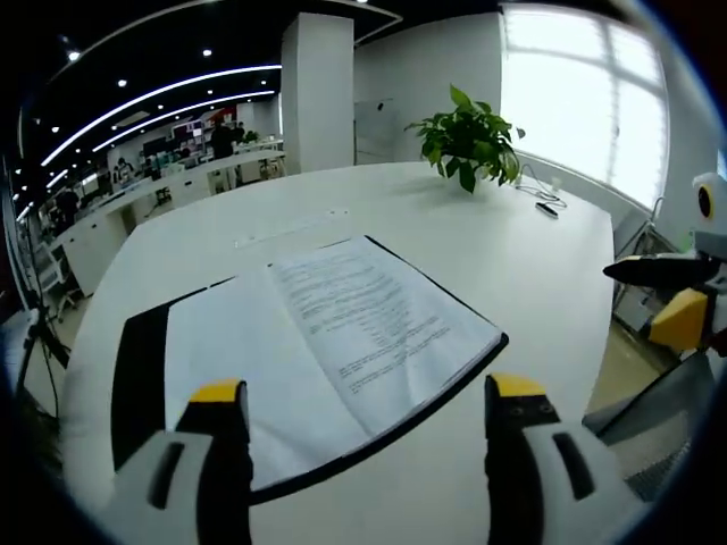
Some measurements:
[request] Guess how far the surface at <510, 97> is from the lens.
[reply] Roughly 152.3 cm
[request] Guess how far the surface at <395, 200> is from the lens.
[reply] Roughly 65.2 cm
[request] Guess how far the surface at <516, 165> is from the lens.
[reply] Roughly 66.5 cm
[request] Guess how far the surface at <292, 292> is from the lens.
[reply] Roughly 30.6 cm
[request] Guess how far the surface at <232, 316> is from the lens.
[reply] Roughly 27.0 cm
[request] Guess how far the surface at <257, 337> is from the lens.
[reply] Roughly 24.4 cm
